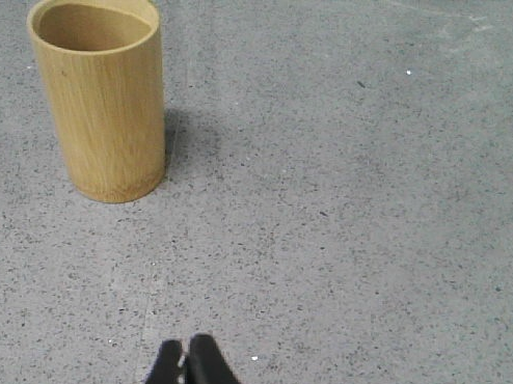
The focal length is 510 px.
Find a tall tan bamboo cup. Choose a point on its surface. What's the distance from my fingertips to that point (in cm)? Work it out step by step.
Where the fingertips would meet: at (197, 377), depth ≈ 11.7 cm
Tall tan bamboo cup: at (97, 70), depth ≈ 29.9 cm
Forward = object depth − fingertip depth = 29.9 − 11.7 = 18.2 cm
Right of the fingertips ≈ -5.4 cm
Down from the fingertips ≈ -12.9 cm
Straight-line distance = √(forward² + right² + down²) = √(18.2² + (-5.4)² + (-12.9)²) = 23.0 cm
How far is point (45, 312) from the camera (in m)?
0.336
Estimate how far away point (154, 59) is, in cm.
32.6
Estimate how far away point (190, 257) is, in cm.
36.4
